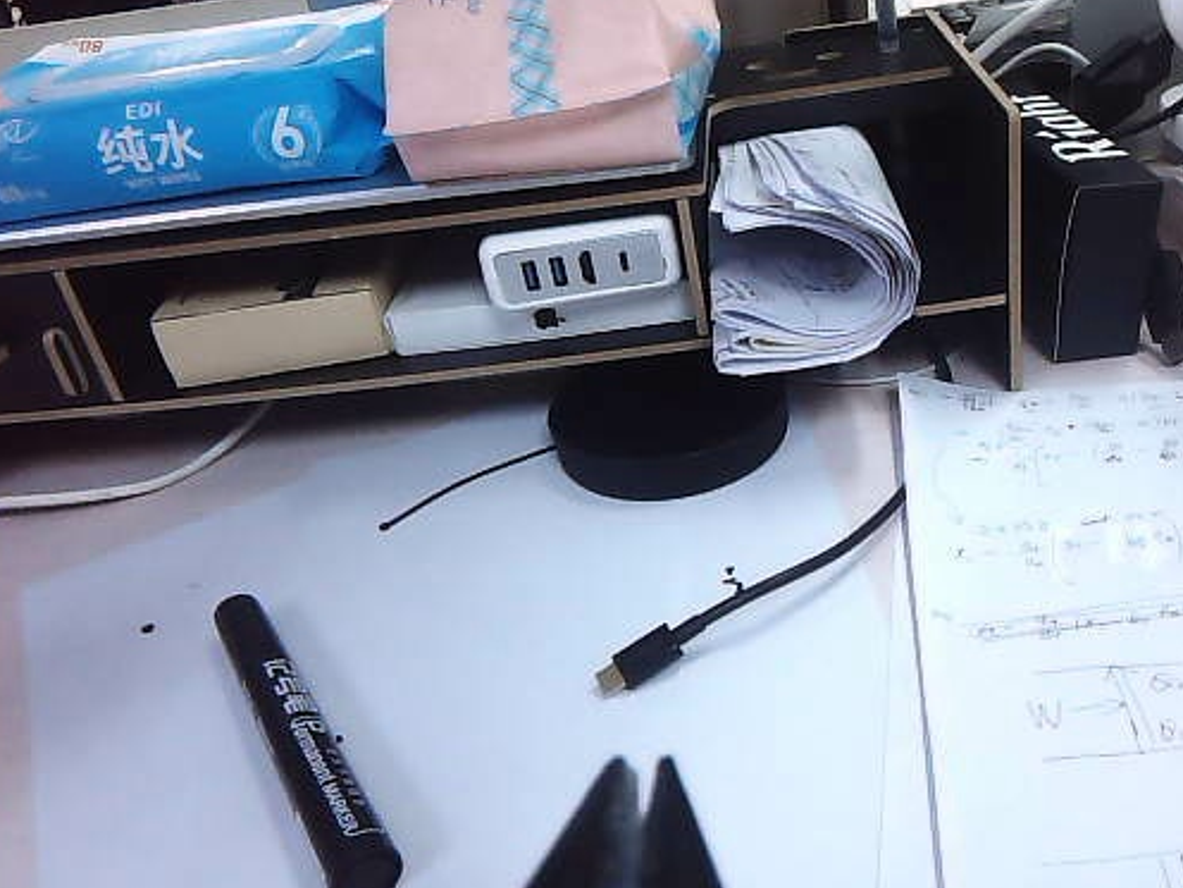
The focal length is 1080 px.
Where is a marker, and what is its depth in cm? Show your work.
Pixel: (358, 855)
Edges: (276, 762), (333, 738)
Apparent size = sqrt((333 - 276)^2 + (762 - 738)^2) = 62 px
True size: about 1.7 cm
Depth = focal length * true size / apparent size = 1080 * 1.7 / 62 = 29.6 cm
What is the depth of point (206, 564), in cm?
41.4
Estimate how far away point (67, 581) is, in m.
0.415
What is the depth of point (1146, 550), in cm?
35.8
